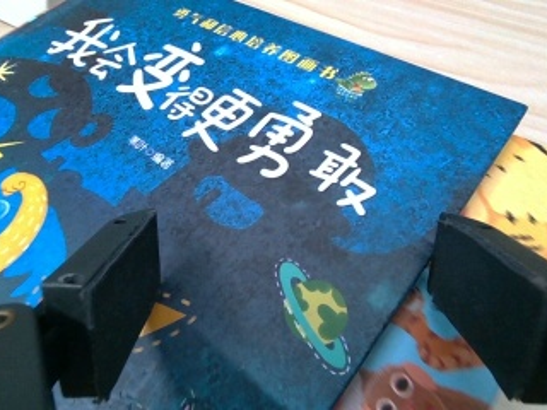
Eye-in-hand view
The spot at <352, 217> sits 9.9 cm from the camera.
From the lens, the spot at <176, 327> is about 8.5 cm away.
Straight-line distance, the spot at <176, 327> to the spot at <352, 217>: 5.2 cm.
